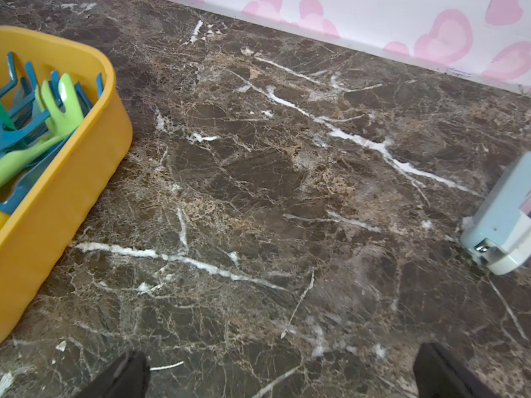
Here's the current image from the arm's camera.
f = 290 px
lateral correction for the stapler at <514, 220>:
Right: 17.6 centimetres
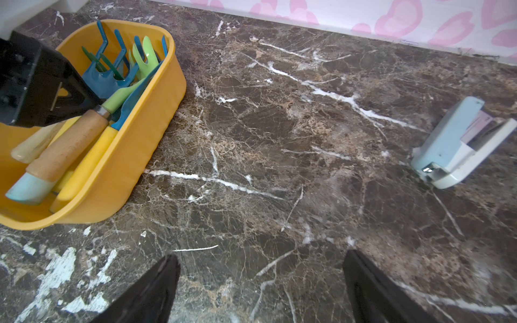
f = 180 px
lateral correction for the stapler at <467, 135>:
Right: 21.6 centimetres
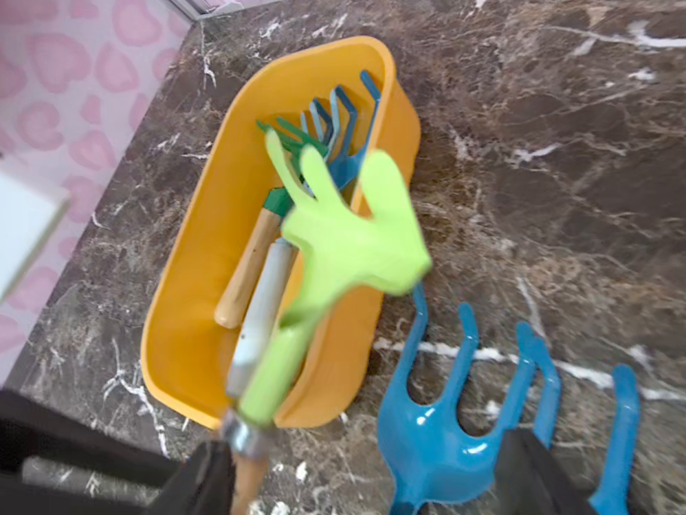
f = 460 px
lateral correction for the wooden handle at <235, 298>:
Left: 9.5 centimetres
